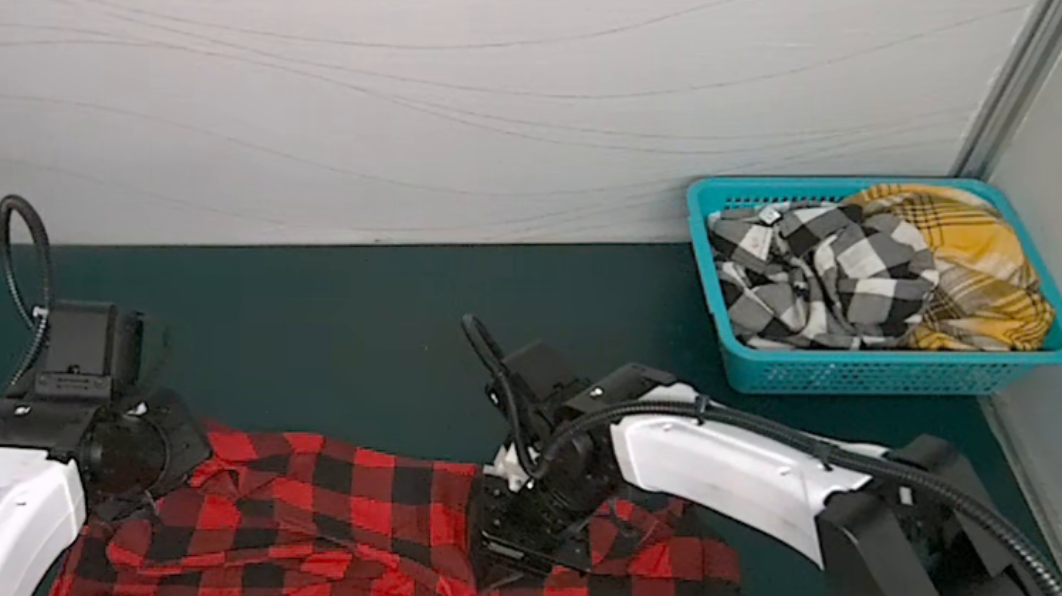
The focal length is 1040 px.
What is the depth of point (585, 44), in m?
1.069
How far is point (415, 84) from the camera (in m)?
1.124
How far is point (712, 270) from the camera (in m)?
1.087
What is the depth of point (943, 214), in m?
1.104
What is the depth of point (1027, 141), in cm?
113.1
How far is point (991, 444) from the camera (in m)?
1.076
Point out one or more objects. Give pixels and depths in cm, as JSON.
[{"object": "yellow plaid shirt", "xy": [986, 293], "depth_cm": 105.3}, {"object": "black white checked shirt", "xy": [797, 274], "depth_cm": 111.6}, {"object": "teal plastic basket", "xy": [873, 287], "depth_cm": 106.1}]
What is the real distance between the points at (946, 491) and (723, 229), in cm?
65.6
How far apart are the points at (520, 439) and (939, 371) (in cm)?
51.2
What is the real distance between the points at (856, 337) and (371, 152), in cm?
55.2
